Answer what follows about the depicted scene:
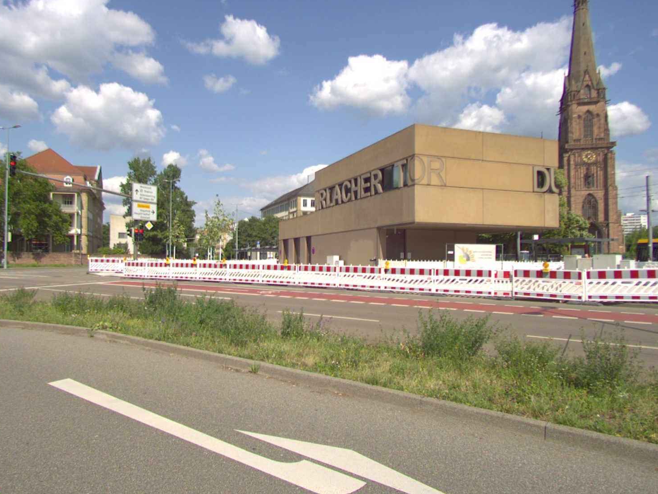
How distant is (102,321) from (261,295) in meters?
8.41

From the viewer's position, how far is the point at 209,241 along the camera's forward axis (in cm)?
4052

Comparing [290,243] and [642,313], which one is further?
[290,243]

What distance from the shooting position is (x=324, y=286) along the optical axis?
2037 centimetres

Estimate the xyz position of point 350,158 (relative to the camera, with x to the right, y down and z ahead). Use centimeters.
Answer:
(131, -532, 2807)

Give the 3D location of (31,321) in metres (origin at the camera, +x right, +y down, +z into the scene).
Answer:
(-5.94, 1.46, 8.39)

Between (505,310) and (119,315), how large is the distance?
395 inches

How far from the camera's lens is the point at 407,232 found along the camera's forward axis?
26.0 m

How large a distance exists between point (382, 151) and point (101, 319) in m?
19.3

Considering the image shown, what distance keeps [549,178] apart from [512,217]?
3292mm

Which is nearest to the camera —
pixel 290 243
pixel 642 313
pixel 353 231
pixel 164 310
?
pixel 164 310

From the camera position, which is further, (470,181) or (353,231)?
(353,231)

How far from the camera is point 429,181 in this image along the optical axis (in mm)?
22345

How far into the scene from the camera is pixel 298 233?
36.9 m

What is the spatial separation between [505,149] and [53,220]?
75486 mm

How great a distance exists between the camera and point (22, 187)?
228ft

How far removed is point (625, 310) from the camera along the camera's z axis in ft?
42.6

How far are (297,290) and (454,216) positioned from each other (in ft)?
28.7

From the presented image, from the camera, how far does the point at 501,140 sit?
24298 millimetres

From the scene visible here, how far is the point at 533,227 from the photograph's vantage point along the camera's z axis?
2493 centimetres

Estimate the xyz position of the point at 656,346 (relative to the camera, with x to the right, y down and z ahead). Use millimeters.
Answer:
(5415, 1609, 8081)

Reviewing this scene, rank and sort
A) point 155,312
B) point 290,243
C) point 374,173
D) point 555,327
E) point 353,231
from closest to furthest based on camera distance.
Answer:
point 155,312
point 555,327
point 374,173
point 353,231
point 290,243

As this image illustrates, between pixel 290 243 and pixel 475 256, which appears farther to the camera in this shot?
pixel 290 243
